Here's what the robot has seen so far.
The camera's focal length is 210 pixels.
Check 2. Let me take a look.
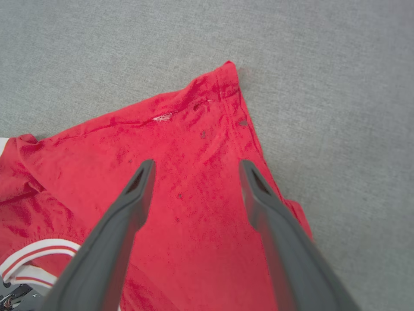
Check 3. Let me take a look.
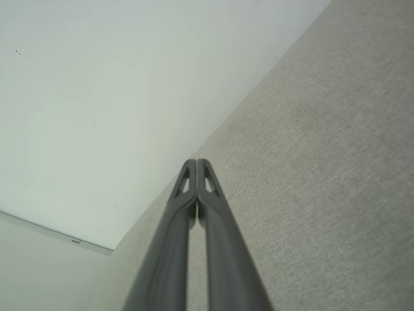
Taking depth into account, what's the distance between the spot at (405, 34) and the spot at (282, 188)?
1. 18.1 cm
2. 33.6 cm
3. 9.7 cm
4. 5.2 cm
1
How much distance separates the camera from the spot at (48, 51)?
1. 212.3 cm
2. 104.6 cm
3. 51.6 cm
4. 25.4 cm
3
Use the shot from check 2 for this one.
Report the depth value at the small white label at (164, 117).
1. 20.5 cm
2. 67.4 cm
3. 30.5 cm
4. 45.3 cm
1
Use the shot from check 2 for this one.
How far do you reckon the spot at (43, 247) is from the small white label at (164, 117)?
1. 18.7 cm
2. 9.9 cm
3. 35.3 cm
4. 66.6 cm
1
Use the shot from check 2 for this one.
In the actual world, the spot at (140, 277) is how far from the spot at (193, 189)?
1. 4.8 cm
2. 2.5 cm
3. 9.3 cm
3
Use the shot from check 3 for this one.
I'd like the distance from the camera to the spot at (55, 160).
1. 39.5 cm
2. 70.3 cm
2
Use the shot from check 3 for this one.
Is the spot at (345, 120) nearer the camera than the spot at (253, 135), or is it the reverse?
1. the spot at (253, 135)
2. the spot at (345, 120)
2
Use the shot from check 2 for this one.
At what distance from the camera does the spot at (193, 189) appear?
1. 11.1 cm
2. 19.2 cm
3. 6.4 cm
2
